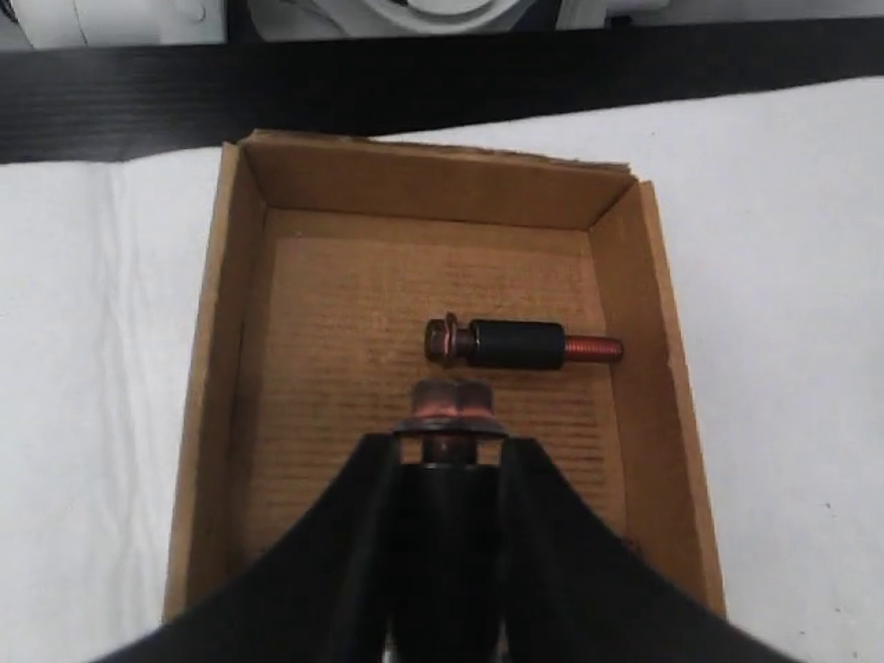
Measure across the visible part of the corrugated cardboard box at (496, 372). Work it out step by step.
Actual span ≈ 15.9 cm
Endpoints: (189, 375), (686, 371)
Span in pixels = √((686 - 189)² + (375 - 371)²) = 497 px
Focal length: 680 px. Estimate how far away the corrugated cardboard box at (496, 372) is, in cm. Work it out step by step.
Distance from the camera = focal length · actual span / span in pixels = 680 · 15.9 / 497 = 21.8 cm
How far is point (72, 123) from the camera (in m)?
0.284
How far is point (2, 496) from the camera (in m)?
0.221
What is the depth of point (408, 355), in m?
0.259
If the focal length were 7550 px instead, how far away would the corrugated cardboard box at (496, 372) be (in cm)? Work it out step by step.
Distance from the camera = focal length · actual span / span in pixels = 7550 · 15.9 / 497 = 241.5 cm
